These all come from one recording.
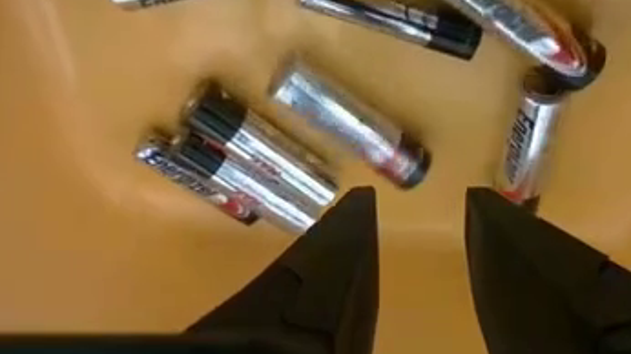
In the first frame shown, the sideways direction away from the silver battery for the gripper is right.
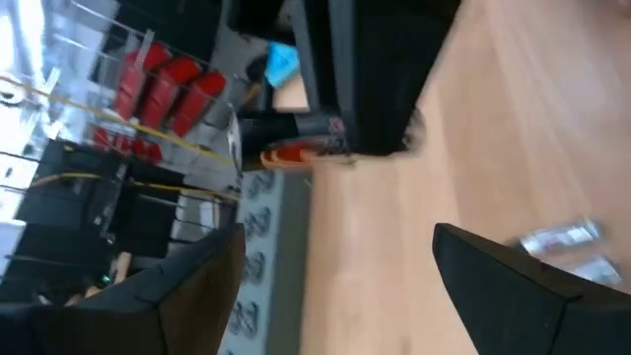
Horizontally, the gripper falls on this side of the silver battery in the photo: left
